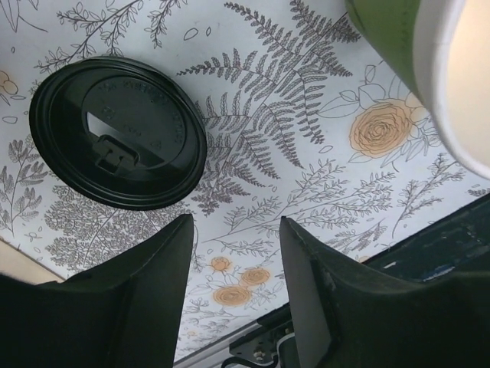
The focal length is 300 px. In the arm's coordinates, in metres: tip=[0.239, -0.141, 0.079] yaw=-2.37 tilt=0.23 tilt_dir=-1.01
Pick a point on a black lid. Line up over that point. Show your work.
Black lid: pixel (116, 129)
Spot straight below the gripper: (232, 155)
Error right in the image ≈ -0.067 m
Error up in the image ≈ 0.027 m
Image right, in the arm's axes = (cos(yaw), sin(yaw)) = (cos(-2.37), sin(-2.37)) = (-0.717, -0.697)
Image up, in the arm's axes = (-sin(yaw), cos(yaw)) = (0.697, -0.717)
Move = error right * image right + error up * image up = -0.067 * (-0.717, -0.697) + 0.027 * (0.697, -0.717) = (0.067, 0.027) m
New position = tip + move = (0.239, -0.141) + (0.067, 0.027) = (0.306, -0.114) m
Distance to move = sqrt(0.067^2 + 0.027^2) = 0.072 m
Lined up before moving (within 0.02 m)? 0.072 >= 0.02, so no
